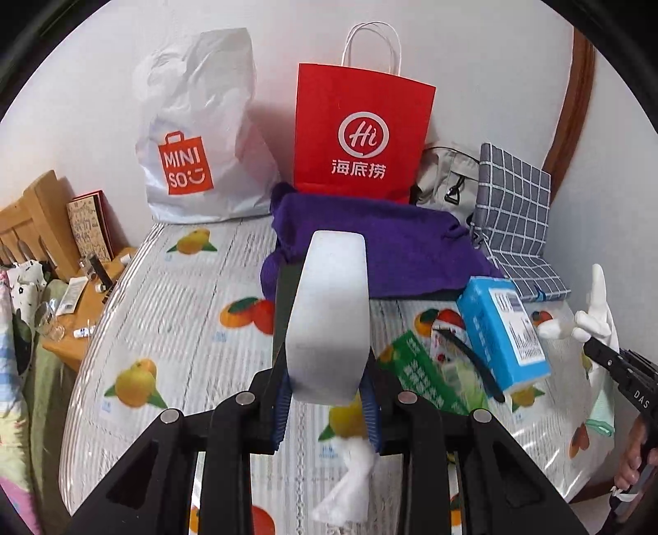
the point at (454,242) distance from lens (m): 0.418
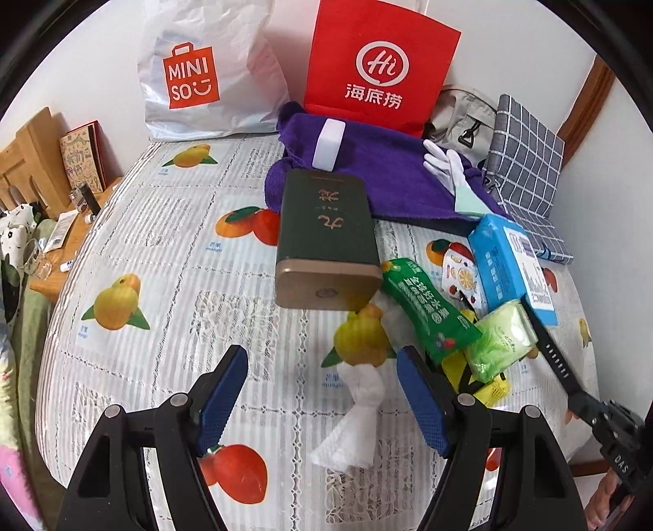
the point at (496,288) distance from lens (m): 0.248
